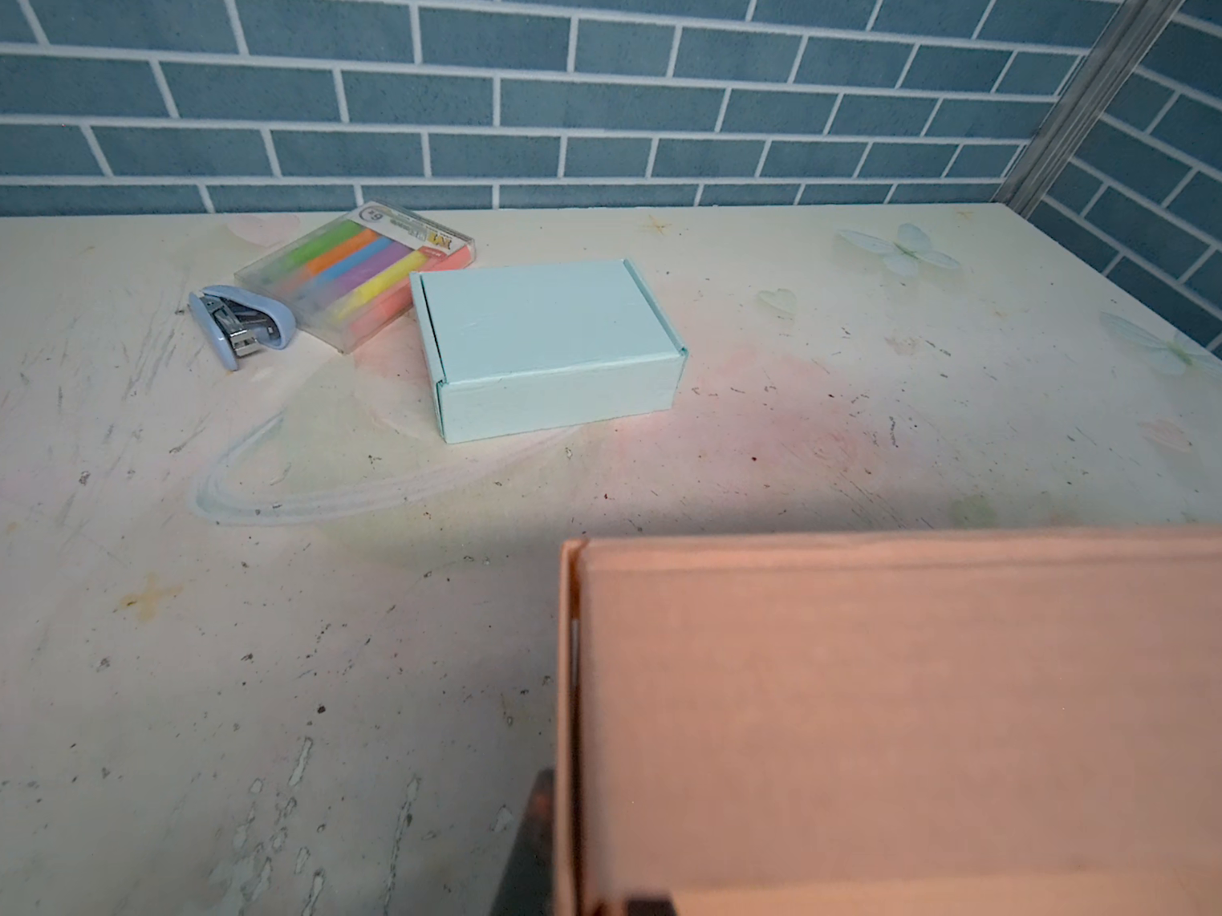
Give me the width of the box at [555, 346], please.
(A) 77 mm
(B) 152 mm
(C) 39 mm
(B)
I'd like the distance from the camera to the box at [555, 346].
(A) 321 mm
(B) 641 mm
(A)
